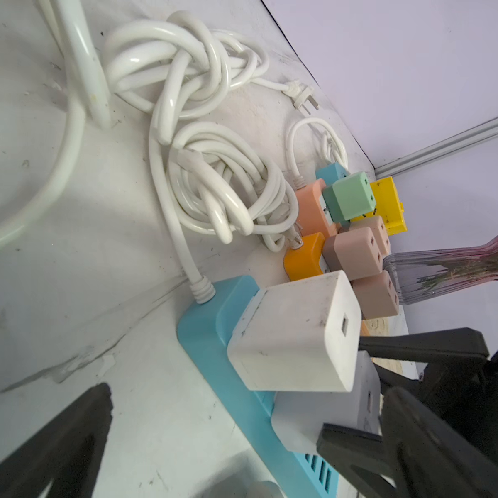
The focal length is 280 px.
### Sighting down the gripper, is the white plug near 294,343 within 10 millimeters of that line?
nope

